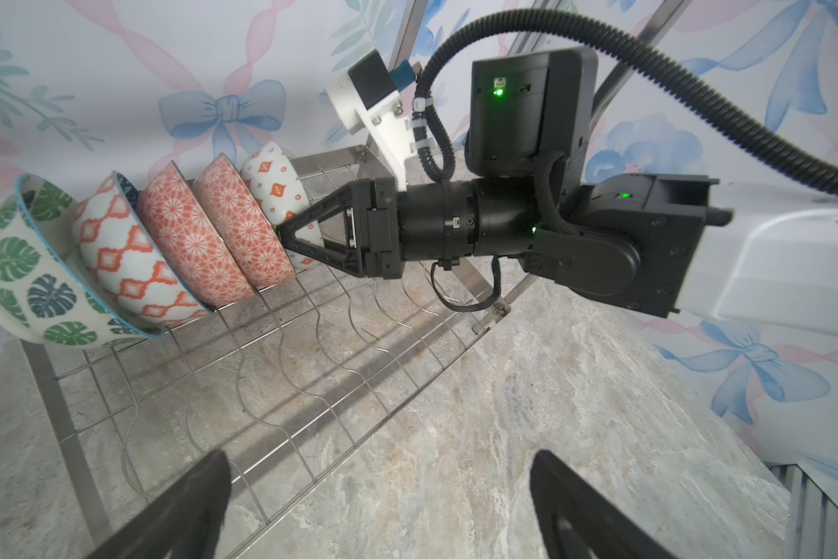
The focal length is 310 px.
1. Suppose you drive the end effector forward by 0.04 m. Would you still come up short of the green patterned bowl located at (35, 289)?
yes
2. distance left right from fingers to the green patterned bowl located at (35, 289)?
18.9 cm left
